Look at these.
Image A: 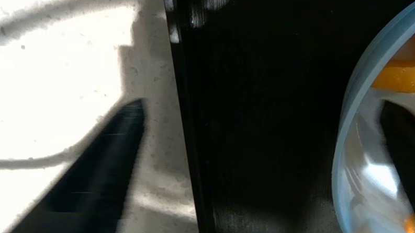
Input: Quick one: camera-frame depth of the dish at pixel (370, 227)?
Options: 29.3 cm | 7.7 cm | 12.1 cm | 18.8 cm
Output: 12.1 cm
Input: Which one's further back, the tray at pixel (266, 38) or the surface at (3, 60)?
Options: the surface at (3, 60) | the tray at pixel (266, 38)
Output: the surface at (3, 60)
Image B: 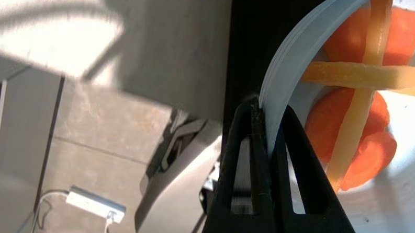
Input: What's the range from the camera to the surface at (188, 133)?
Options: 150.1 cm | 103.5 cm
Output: 103.5 cm
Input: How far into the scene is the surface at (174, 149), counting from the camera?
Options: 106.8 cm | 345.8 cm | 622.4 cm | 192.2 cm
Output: 106.8 cm
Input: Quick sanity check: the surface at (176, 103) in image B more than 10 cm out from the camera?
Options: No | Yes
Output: Yes
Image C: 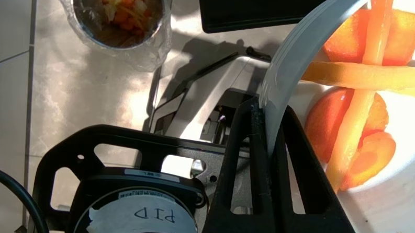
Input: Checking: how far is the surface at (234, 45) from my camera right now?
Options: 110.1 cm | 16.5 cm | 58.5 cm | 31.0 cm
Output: 110.1 cm
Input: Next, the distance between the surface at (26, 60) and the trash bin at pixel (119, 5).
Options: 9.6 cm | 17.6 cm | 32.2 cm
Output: 32.2 cm
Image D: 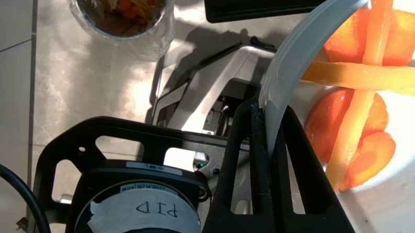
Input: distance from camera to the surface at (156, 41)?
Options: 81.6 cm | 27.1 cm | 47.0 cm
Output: 81.6 cm
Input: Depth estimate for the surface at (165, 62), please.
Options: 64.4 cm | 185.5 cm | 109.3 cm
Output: 109.3 cm
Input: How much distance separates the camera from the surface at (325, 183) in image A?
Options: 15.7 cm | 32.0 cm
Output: 15.7 cm
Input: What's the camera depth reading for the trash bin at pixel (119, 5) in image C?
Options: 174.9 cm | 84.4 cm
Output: 84.4 cm
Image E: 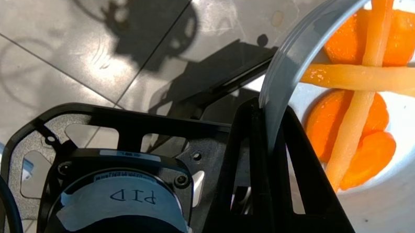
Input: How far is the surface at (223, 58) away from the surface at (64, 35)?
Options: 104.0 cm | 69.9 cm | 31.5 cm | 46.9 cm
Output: 31.5 cm
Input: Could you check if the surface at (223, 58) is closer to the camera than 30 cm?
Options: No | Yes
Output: No
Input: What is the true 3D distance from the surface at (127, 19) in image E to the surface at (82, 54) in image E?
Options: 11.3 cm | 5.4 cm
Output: 11.3 cm
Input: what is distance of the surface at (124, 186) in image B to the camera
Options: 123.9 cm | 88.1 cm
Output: 123.9 cm
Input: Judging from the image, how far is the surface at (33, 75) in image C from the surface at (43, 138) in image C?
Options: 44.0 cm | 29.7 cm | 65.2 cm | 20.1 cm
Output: 20.1 cm
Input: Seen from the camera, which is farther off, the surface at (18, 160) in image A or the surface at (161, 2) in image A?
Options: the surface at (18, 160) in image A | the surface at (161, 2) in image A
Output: the surface at (18, 160) in image A
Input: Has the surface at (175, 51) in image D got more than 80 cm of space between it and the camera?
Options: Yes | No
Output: Yes
